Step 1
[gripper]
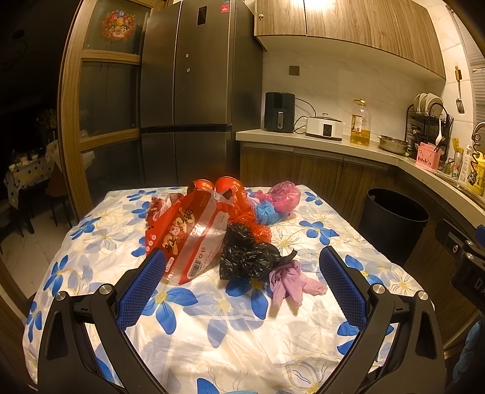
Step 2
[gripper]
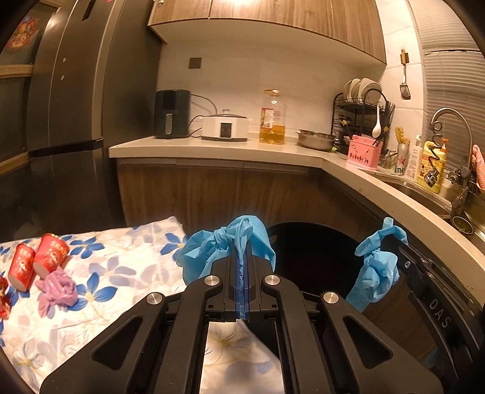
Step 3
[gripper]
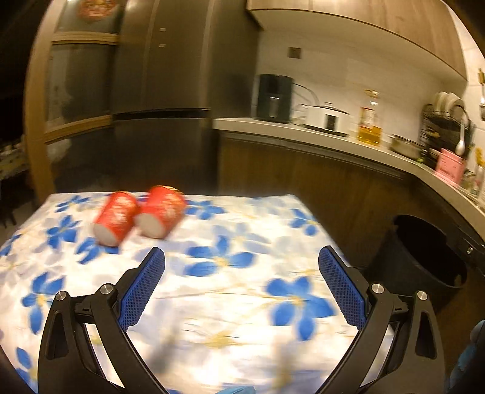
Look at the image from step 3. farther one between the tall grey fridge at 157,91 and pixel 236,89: pixel 236,89
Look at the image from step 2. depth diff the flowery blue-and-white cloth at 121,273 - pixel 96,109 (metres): -0.261
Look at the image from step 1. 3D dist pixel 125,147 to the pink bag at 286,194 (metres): 1.280
